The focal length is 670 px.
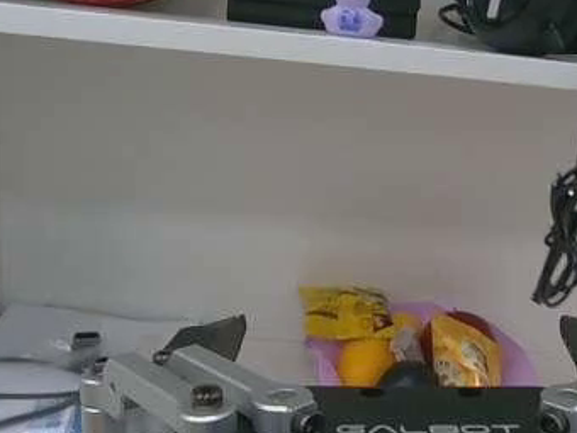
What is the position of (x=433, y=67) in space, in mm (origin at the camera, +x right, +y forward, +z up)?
(98, 438, 102)

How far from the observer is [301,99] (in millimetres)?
690

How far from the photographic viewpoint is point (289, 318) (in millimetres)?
763

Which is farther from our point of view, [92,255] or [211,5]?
[92,255]

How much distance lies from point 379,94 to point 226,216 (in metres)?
0.210

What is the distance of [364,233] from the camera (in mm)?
731

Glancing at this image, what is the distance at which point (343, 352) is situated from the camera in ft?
2.129

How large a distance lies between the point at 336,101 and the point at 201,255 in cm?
22.4

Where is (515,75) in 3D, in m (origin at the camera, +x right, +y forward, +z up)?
(0.155, 0.437, 0.097)

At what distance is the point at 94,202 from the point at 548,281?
0.473m

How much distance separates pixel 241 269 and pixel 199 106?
0.603 ft

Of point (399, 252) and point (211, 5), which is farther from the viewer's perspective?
point (399, 252)

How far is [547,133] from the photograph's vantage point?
0.689 m

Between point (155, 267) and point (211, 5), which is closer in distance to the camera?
point (211, 5)

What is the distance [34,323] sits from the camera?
0.724 m

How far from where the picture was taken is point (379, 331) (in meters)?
0.649

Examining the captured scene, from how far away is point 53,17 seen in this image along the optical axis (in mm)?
439

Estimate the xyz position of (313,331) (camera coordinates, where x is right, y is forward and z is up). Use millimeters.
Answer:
(25, 640, -109)

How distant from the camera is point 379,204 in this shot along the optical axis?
72.1 centimetres

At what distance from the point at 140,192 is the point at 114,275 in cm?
9.9

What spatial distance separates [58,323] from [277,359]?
229mm
